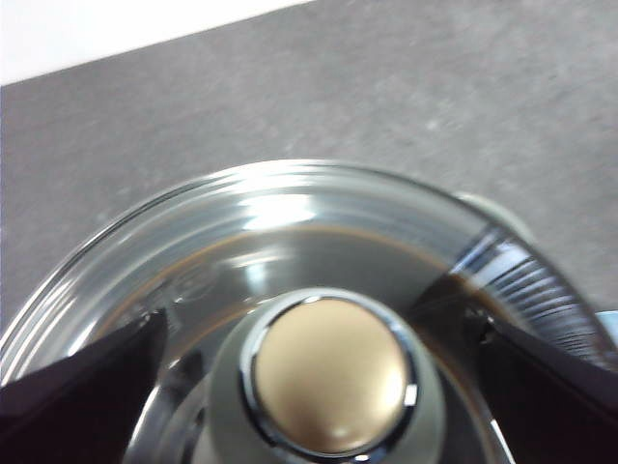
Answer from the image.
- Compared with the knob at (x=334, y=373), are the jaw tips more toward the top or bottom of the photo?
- The jaw tips are nearer the top of the photo than the knob at (x=334, y=373).
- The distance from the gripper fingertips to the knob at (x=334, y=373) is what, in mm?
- Something like 24mm.
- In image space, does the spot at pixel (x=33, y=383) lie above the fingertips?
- No.
